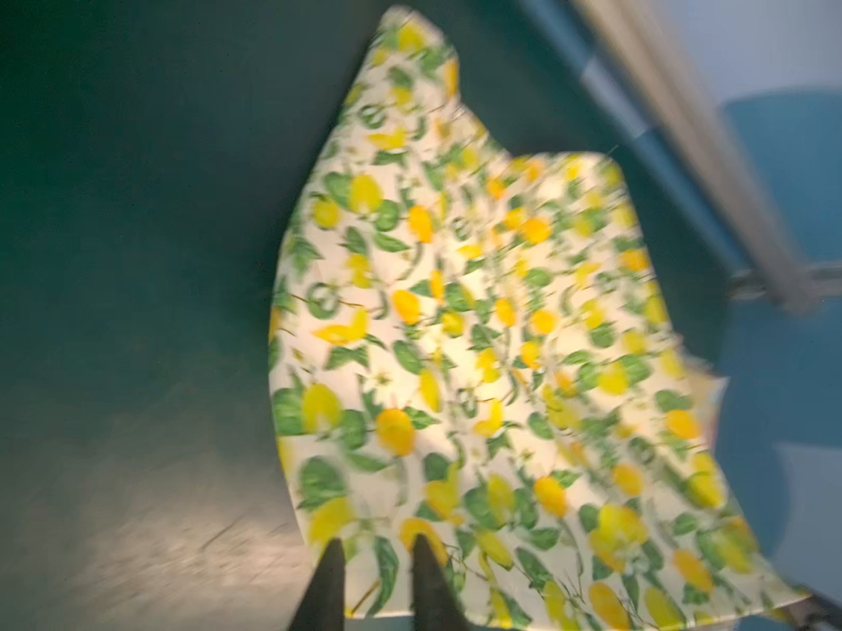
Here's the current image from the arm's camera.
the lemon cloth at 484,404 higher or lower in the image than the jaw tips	higher
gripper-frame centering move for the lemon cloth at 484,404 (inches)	right by 3.1; down by 3.1
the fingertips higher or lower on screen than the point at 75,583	higher
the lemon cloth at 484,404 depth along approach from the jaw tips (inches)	5.9
